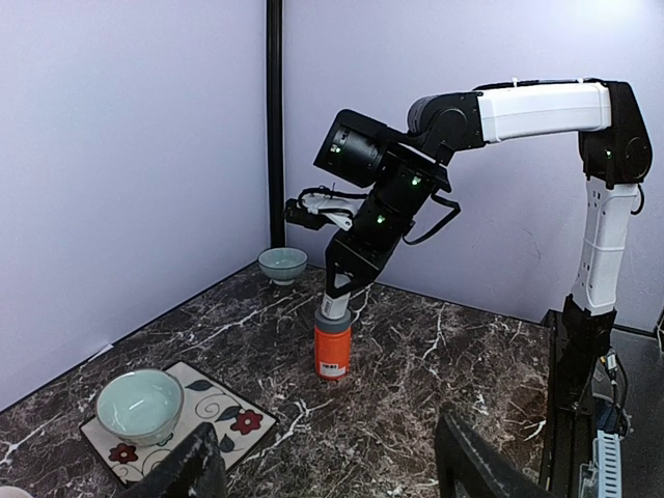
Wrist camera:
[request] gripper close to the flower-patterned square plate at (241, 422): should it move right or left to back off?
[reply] Right.
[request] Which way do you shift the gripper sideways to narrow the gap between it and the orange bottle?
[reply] Right.
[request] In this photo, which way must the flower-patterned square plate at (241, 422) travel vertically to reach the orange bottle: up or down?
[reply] Up.
